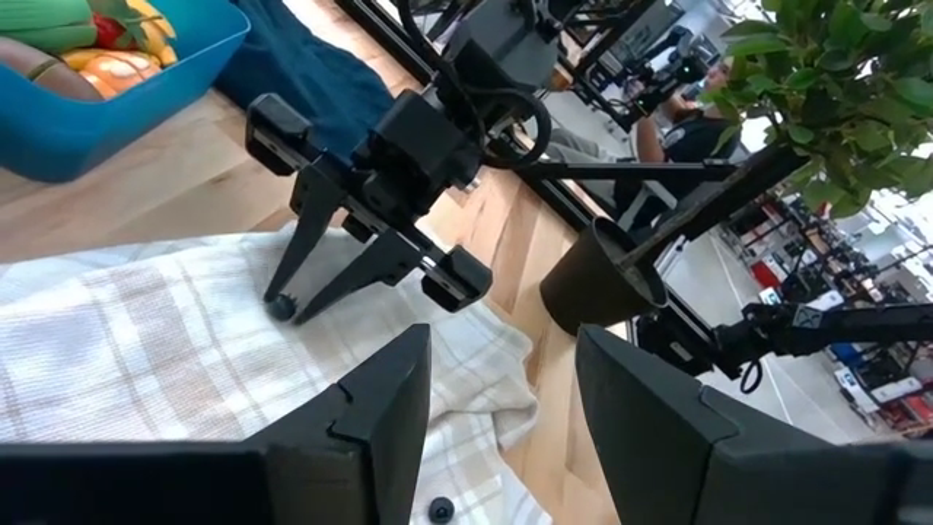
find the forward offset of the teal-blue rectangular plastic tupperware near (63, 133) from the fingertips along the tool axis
13.4 cm.
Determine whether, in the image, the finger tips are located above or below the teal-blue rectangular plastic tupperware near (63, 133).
The finger tips appear below the teal-blue rectangular plastic tupperware near (63, 133) in the image.
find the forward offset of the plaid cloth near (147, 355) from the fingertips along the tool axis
8.8 cm.
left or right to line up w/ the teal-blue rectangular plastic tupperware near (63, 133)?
Left, I think.
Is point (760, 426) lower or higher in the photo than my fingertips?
Point (760, 426) is lower in the photo.
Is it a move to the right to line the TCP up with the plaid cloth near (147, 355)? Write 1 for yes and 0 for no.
0
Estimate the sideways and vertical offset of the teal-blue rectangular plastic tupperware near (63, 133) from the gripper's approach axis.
You'd move 20.5 cm to the left and 3.9 cm up.
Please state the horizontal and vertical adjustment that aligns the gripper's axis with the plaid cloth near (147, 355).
To line the gripper up with the plaid cloth near (147, 355) in its own frame, it should move 15.6 cm to the left and 5.4 cm down.
